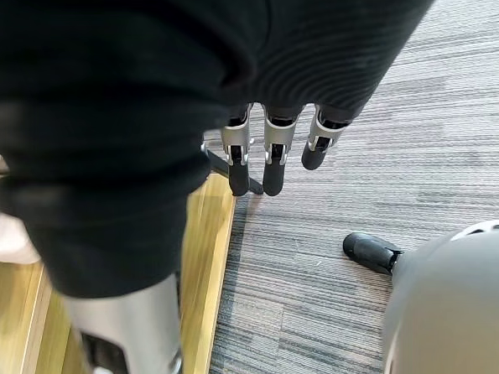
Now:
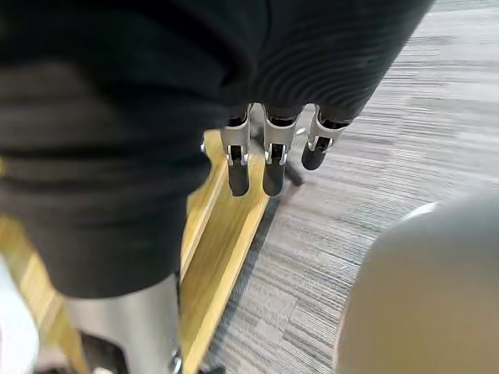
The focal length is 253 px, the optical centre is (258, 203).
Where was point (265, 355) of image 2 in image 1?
[266, 369]
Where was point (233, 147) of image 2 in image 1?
on the gripper
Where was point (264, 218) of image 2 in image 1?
[233, 233]
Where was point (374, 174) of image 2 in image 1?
[326, 167]
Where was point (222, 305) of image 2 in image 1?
[213, 329]
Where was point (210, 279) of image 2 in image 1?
[193, 309]
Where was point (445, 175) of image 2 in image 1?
[388, 154]
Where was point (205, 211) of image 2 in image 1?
hidden
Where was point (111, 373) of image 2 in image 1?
on the gripper
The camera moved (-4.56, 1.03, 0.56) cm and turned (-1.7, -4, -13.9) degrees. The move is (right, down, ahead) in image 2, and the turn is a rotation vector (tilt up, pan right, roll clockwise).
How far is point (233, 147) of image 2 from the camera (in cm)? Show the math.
Match in image 1: it moves with the camera, so can't triangulate
Depth by eye ≈ 13.6 cm
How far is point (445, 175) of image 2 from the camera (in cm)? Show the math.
Match in image 1: (388, 154)
Lens distortion: small
Corrected for the turn = (388, 154) rotated by (1.7, 4, 13.9) degrees = (421, 181)
Shift in x = 421 - 445 = -24 px
Pixels from centre = 421 - 258 = 163 px
Depth = (focal length · move right - pixels from centre · move ahead) / shift = (253 · (-4.56) - 163 · 0.56) / (-24) = (-1153.68 - 91.28) / (-24) = -1244.96 / (-24) = 51.9 cm
